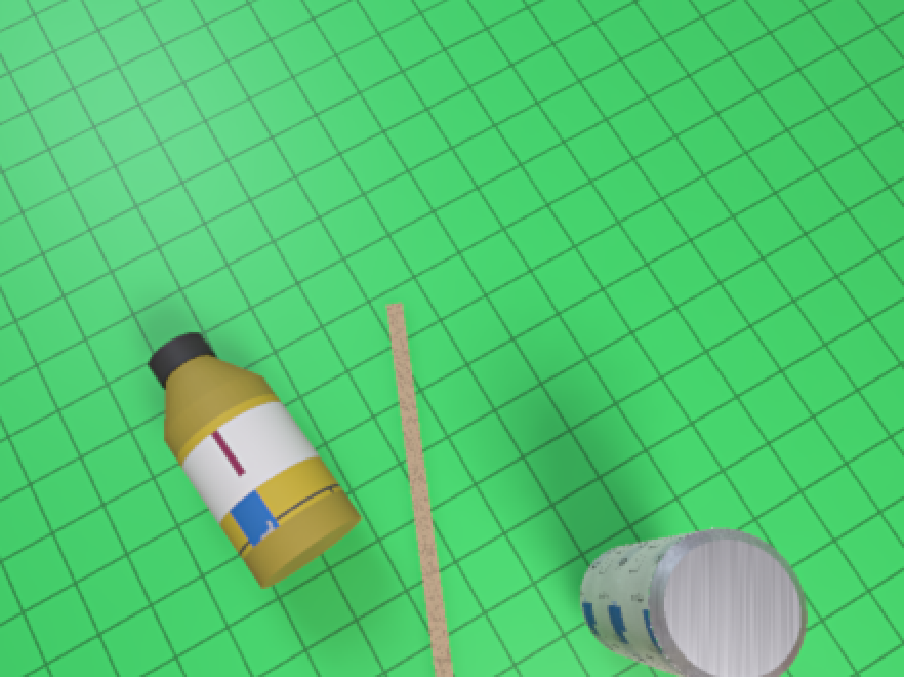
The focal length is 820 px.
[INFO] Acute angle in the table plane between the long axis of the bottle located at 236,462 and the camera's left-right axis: 53 degrees
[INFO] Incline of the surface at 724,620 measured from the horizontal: 0 degrees
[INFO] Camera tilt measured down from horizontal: 73 degrees
